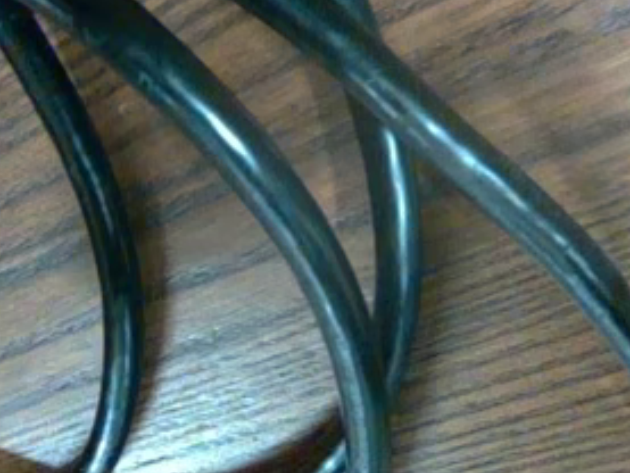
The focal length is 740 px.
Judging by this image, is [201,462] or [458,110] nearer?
[458,110]

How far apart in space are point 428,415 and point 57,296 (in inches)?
2.22

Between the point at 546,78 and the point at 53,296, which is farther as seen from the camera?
the point at 53,296

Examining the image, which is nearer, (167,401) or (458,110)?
(458,110)

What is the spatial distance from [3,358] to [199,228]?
44 mm

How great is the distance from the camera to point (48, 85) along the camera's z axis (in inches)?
3.60

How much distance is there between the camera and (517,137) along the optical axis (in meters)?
0.084

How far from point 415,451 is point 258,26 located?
0.060 metres

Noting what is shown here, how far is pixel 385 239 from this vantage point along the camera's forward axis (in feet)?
0.291

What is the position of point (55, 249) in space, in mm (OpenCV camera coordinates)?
(-38, 2, 106)

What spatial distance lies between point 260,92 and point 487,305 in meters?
0.038

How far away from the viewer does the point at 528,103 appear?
0.083 metres

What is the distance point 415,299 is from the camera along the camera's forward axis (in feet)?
0.300

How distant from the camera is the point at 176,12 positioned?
0.089m

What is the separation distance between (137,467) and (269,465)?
0.91 inches

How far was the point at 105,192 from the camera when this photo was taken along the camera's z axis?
9.6cm

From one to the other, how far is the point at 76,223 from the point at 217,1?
37 millimetres

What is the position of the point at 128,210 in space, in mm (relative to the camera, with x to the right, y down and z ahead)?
(-25, -4, 100)

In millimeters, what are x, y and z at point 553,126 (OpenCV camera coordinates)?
(26, -12, 83)

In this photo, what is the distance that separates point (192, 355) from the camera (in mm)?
106

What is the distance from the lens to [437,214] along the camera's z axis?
90 mm
